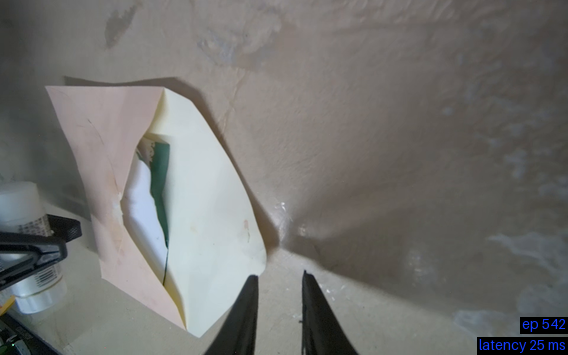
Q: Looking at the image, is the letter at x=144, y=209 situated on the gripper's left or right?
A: left
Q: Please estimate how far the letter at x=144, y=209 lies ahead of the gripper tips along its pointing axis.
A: 57 millimeters
